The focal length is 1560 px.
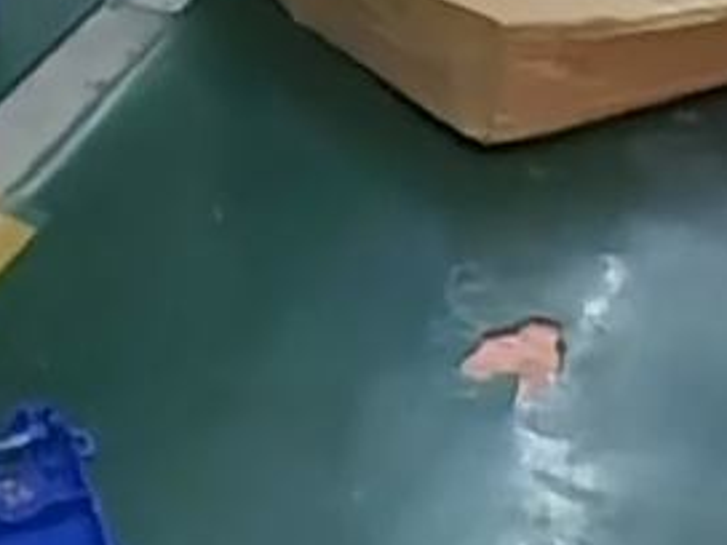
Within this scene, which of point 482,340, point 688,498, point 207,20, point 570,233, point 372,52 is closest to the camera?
point 688,498

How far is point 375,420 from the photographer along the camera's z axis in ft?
1.780

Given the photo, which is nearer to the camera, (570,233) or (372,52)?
(570,233)

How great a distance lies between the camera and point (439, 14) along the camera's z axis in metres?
0.708

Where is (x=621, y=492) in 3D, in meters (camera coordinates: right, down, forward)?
(0.082, 0.070, 0.513)

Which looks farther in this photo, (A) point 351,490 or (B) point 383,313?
(B) point 383,313

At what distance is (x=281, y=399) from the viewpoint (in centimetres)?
54.4

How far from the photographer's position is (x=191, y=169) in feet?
2.175

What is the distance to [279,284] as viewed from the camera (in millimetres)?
606

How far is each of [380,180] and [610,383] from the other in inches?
6.72

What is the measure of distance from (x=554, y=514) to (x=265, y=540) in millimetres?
92

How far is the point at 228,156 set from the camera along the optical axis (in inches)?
26.65

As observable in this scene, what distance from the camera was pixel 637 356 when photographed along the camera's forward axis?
1.862 feet

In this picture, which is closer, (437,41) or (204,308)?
(204,308)

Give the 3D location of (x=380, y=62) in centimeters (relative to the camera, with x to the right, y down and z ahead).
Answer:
(0.8, -9.9, 74.0)

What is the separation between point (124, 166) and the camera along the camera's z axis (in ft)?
2.151

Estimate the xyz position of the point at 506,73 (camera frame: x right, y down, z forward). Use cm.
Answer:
(6.2, -8.6, 68.1)

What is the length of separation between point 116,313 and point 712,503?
0.227 metres

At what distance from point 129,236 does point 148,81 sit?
0.127 metres

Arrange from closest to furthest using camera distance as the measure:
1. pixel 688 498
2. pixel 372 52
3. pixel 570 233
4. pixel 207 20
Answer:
pixel 688 498 → pixel 570 233 → pixel 372 52 → pixel 207 20

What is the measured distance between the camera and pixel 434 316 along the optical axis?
58.9 cm

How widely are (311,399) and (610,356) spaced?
0.359ft

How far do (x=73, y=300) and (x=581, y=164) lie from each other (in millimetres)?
252
